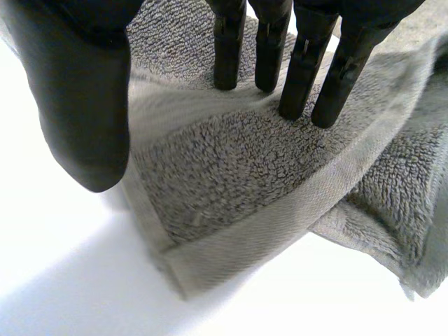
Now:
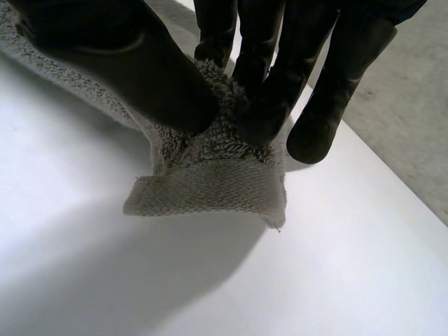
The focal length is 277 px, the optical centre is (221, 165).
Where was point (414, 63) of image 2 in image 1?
out of view
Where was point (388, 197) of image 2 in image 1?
out of view
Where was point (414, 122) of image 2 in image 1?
out of view
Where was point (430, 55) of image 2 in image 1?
out of view
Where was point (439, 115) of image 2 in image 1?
out of view
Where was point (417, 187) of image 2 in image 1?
out of view
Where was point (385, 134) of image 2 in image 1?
out of view
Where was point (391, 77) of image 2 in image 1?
out of view
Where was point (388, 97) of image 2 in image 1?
out of view
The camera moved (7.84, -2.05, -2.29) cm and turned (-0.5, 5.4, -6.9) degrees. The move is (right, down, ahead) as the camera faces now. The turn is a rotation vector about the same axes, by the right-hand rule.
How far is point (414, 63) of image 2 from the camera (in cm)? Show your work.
In image 1: out of view, so can't triangulate
Depth: about 52.9 cm
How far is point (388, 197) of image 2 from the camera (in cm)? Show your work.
In image 1: out of view, so can't triangulate
Depth: about 49.0 cm
